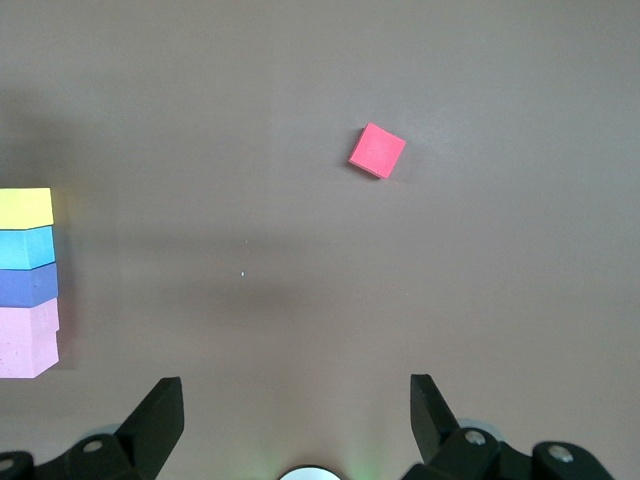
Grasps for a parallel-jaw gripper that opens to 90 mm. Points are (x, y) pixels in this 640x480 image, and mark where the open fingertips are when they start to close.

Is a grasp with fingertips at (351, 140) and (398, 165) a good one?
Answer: Yes

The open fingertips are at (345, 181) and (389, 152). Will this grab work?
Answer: No

